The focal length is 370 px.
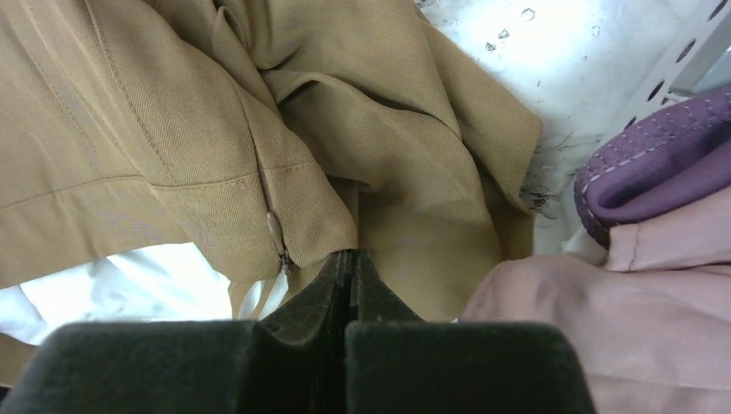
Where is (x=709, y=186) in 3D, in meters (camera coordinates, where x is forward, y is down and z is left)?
(0.079, -0.005, -0.073)

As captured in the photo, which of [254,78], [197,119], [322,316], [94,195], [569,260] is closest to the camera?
[322,316]

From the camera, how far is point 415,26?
0.16 m

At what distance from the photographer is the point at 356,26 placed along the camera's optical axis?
163 millimetres

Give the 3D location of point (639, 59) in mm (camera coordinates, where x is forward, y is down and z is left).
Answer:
(156, -63, -114)

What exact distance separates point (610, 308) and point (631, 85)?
0.12m

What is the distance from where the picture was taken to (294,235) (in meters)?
0.15

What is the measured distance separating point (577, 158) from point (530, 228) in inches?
1.54

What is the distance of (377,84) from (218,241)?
0.318ft

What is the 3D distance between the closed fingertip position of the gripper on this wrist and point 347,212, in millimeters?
24

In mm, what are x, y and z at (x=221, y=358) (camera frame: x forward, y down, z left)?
(32, 13, 13)

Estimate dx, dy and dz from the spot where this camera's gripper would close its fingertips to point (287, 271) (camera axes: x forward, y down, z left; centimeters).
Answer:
(1.9, 0.9, 3.1)

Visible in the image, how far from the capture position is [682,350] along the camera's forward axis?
90 mm

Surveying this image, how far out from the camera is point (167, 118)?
5.59 inches

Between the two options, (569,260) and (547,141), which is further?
(547,141)

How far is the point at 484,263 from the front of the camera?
18.1 cm

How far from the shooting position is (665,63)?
0.14m

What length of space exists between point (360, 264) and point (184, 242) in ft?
0.45

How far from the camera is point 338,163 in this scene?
179 mm

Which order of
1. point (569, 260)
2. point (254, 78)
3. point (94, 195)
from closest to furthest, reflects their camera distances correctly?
1. point (569, 260)
2. point (254, 78)
3. point (94, 195)

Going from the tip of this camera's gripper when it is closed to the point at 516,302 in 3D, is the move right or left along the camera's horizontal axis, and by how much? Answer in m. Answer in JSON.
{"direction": "right", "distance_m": 0.051}

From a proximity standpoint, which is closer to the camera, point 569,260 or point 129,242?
point 569,260

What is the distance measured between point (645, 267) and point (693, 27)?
10.8cm

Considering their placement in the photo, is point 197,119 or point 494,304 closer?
point 494,304

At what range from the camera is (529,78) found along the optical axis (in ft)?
0.56

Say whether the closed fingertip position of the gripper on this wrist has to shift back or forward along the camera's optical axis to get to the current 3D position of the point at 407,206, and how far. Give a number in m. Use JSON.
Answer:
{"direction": "forward", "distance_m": 0.033}

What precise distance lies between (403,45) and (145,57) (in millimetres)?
103
